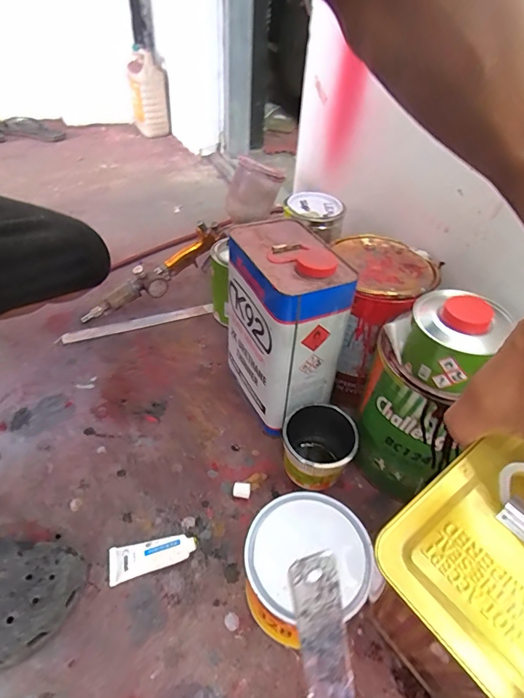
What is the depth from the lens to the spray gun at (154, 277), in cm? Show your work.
Edges: (85, 323), (219, 224)
True span parallel to the image plane: about 31.5 cm
Apparent span = sqrt((219 - 85)^2 + (323 - 224)^2) = 167 px
Focal length: about 430 px
Depth = focal length * true span / apparent span = 430 * 31.5 / 167 = 81.1 cm
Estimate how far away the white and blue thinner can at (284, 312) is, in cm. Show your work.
Edges: (281, 217), (280, 432)
True span parallel to the image plane: about 29.4 cm
Apparent span = sqrt((281 - 280)^2 + (432 - 217)^2) = 215 px
Depth = focal length * true span / apparent span = 430 * 29.4 / 215 = 58.8 cm
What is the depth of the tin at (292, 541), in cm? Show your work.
Edges: (297, 491), (297, 650)
True span parallel to the image plane: about 16.4 cm
Apparent span = 650 - 491 = 159 px
Depth = focal length * true span / apparent span = 430 * 16.4 / 159 = 44.4 cm
